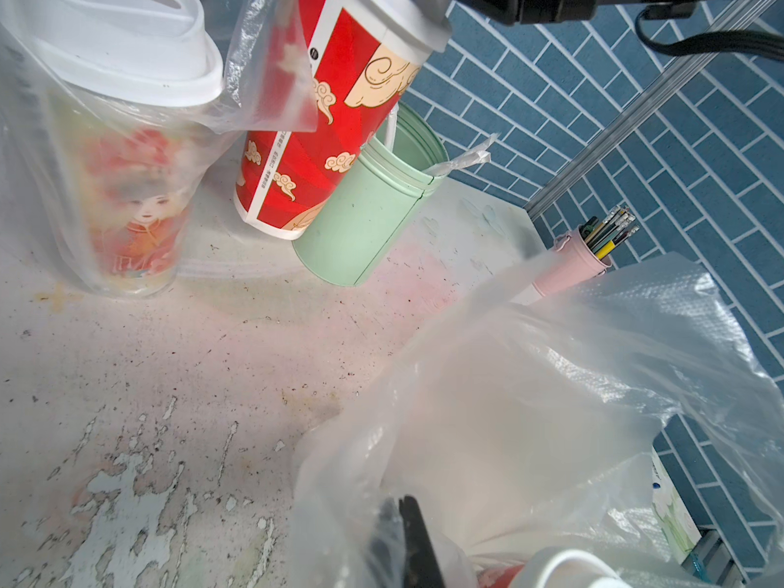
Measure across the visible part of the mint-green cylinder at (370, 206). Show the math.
Physical span ≈ 19.0 cm
Edges: (317, 276), (431, 127)
Span in the image = sqrt((431 - 317)^2 + (276 - 127)^2) = 188 px
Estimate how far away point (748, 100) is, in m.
0.59
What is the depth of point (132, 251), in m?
0.21
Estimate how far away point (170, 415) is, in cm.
23.5
